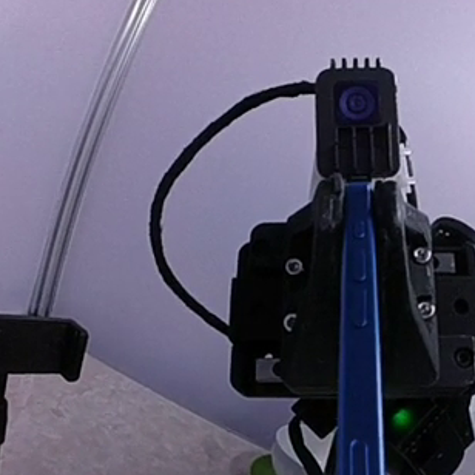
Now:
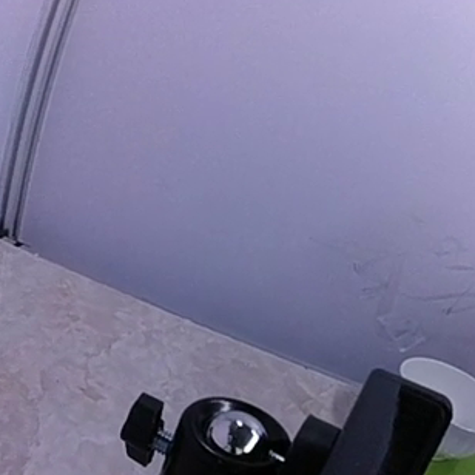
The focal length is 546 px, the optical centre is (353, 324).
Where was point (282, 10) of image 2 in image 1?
[226, 165]
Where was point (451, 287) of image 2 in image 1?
hidden
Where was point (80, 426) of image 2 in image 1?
[42, 426]
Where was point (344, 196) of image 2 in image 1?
hidden
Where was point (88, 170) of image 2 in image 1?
[98, 278]
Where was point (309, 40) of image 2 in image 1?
[244, 187]
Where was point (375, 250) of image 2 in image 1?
hidden
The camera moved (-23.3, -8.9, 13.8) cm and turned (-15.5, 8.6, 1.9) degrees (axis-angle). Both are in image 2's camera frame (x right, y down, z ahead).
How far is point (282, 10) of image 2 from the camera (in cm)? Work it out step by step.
Match in image 1: (226, 165)
Lens distortion: too large to triangulate
Estimated depth ≈ 51.2 cm
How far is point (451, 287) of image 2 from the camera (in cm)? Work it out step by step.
Match in image 1: hidden, so can't triangulate
Estimated depth ≈ 63.7 cm
